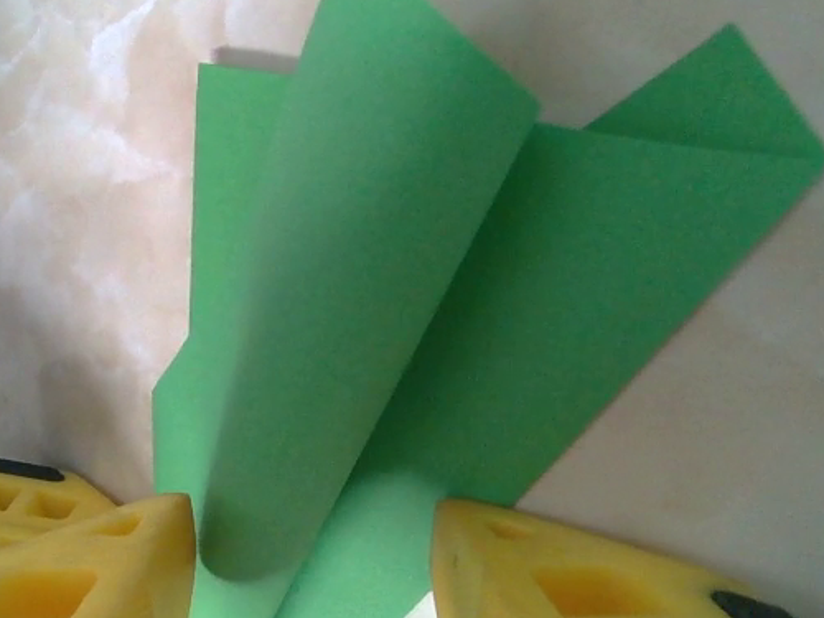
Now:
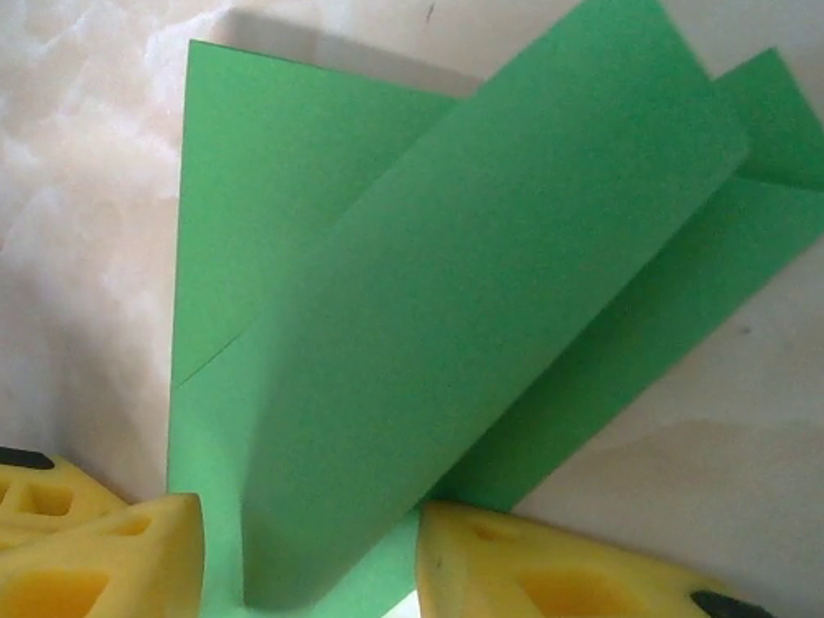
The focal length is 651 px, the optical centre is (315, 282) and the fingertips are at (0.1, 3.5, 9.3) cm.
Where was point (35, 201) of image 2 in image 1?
[13, 208]
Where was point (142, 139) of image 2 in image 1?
[95, 133]
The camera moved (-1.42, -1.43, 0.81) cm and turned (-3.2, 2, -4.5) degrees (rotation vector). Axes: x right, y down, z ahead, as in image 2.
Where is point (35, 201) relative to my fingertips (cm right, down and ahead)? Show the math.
Same point in image 1: (13, 208)
Lens distortion: small
With the camera's turn undone = (13, 208) rotated by (3.2, -2, 4.5) degrees = (-10, 144)
Disparity in y = 144 − 201 = -57 px
Pixels from centre = 144 − 282 = -138 px
Depth = (focal length × move down − pixels from centre × move ahead) / disparity = (651 × (-1.43) − (-138) × 0.81) / (-57) = (-930.93 − (-111.78)) / (-57) = -819.15 / (-57) = 14.4 cm
Right of the camera = (x − centre x) × depth / focal length = (35 − 315) × 14.4 / 651 = -6.2 cm
Down from the camera = (y − centre y) × depth / focal length = (201 − 282) × 14.4 / 651 = -1.8 cm
From the fingertips = (right, down, depth) − fingertips = (-6.2, -1.8, 14.4) − (0.1, 3.5, 9.3) = (-6.3, -5.3, 5.1) cm
Would the fingertips close on that exact spot? no
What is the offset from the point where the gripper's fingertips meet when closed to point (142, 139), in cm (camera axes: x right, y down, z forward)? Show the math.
Same point in image 1: (95, 133)
Lens distortion: small
With the camera's turn undone = (95, 133) rotated by (3.2, -2, 4.5) degrees = (80, 74)
Disparity in y = 74 − 139 = -65 px
Pixels from centre = 74 − 282 = -208 px
Depth = (focal length × move down − pixels from centre × move ahead) / disparity = (651 × (-1.43) − (-208) × 0.81) / (-65) = (-930.93 − (-168.48)) / (-65) = -762.45 / (-65) = 11.7 cm
Right of the camera = (x − centre x) × depth / focal length = (142 − 315) × 11.7 / 651 = -3.1 cm
Down from the camera = (y − centre y) × depth / focal length = (139 − 282) × 11.7 / 651 = -2.6 cm
From the fingertips = (right, down, depth) − fingertips = (-3.1, -2.6, 11.7) − (0.1, 3.5, 9.3) = (-3.2, -6.1, 2.4) cm
Would the fingertips close on that exact spot? no
